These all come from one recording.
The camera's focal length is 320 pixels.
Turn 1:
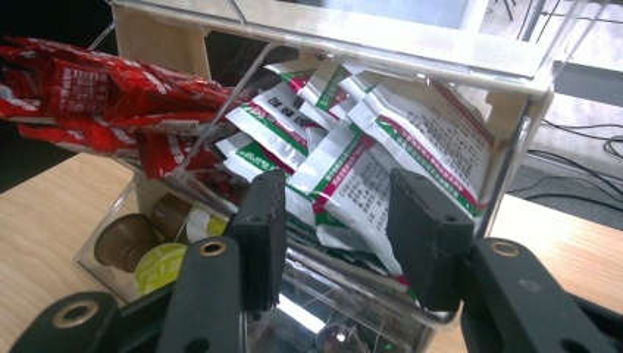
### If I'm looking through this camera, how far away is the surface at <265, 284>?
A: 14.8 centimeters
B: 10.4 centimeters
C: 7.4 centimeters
C

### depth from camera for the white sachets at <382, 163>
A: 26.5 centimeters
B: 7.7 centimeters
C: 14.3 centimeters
C

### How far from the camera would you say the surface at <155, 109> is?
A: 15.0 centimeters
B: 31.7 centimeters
A

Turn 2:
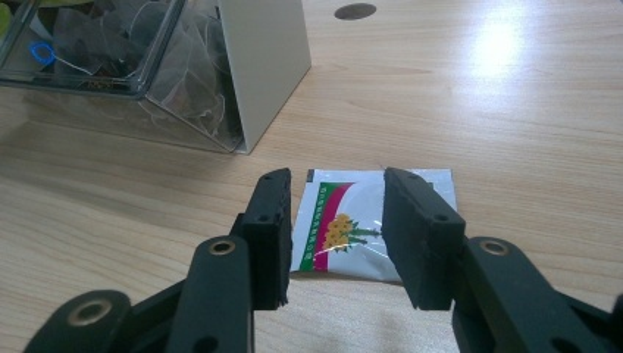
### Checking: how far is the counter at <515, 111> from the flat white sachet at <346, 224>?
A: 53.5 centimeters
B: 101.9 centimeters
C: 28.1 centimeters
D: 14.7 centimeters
D

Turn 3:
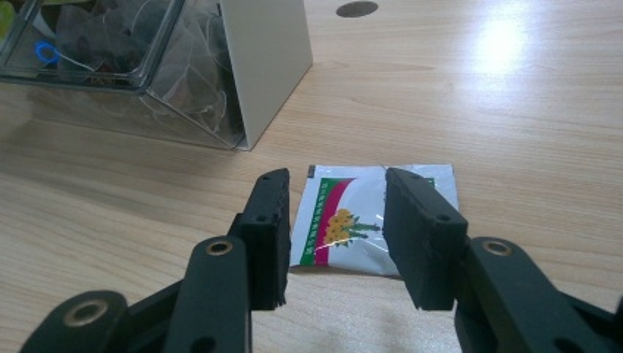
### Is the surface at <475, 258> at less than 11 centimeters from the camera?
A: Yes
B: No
A

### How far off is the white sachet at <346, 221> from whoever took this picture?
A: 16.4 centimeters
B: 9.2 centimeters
A

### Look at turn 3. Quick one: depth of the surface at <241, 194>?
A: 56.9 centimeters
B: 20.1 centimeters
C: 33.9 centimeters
B

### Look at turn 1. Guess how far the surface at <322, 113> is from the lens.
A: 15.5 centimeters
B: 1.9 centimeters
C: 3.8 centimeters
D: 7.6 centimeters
A

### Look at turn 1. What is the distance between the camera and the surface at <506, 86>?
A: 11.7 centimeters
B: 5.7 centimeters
A

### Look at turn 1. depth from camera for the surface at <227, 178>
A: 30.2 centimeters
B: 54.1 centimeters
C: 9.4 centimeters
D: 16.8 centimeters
D

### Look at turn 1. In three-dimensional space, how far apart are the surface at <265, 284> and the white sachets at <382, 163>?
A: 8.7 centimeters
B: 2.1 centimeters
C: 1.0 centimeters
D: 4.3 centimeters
A

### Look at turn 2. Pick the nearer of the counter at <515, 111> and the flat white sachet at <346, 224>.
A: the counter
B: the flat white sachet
B

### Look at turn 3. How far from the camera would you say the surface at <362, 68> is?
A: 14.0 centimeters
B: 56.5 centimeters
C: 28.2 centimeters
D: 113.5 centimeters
C

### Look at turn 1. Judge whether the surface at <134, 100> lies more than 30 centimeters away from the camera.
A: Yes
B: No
B

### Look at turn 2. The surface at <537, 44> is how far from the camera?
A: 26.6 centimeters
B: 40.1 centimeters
A

